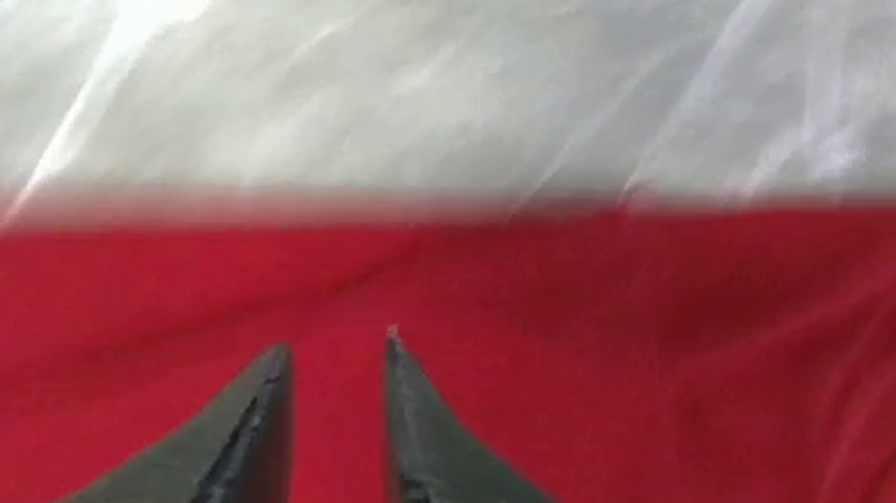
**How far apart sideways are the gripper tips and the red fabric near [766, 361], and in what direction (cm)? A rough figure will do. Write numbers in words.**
Right: eleven centimetres.

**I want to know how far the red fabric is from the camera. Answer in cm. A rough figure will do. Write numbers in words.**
Twenty-three centimetres.

